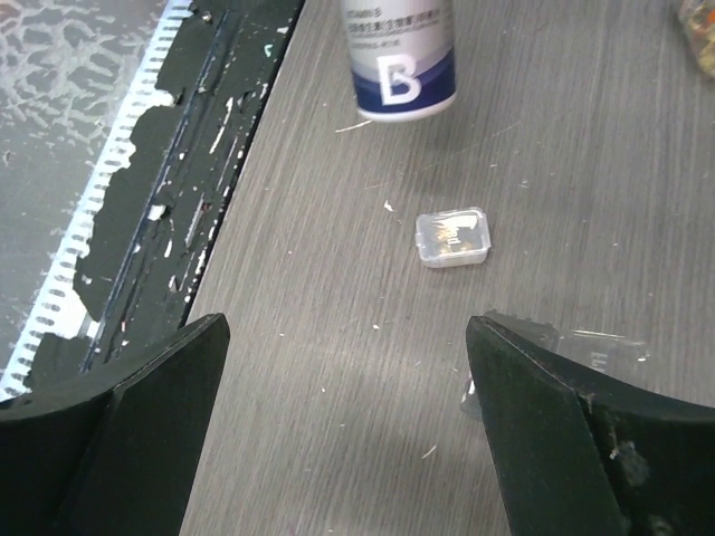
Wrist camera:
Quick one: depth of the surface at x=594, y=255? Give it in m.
Roughly 0.251 m
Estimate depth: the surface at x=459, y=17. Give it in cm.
Roughly 31.7 cm
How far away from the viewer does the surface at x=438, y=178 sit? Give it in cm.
Roughly 28.6 cm
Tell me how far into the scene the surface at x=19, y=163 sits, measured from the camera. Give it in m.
Roughly 0.372 m
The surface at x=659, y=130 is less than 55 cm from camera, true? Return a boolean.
True
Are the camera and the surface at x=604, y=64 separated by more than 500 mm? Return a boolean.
False
